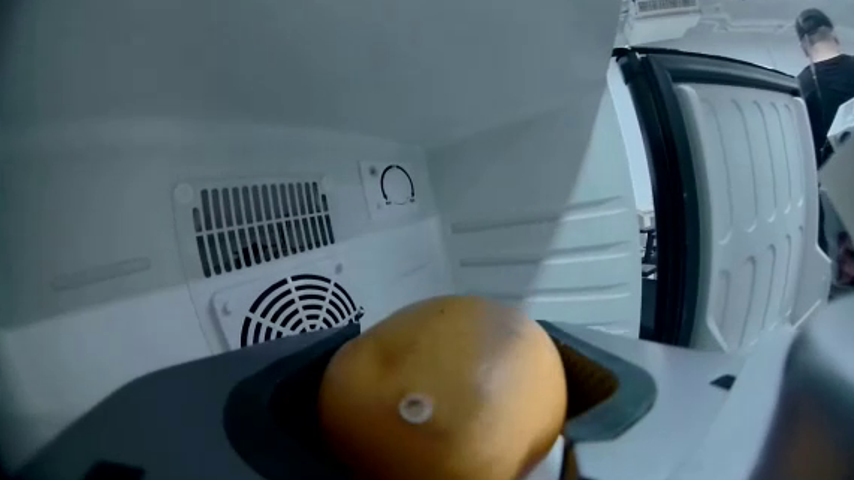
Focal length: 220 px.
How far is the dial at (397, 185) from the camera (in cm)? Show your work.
Physical size ≈ 4.0 cm
Endpoints: (397, 165), (397, 204)
Size in the image = 204 - 165 = 39 px
Distance = focal length * physical size / size in the image = 220 * 4.0 / 39 = 22.6 cm
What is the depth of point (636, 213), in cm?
16.4
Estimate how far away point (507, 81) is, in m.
0.134
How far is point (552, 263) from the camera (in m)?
0.206
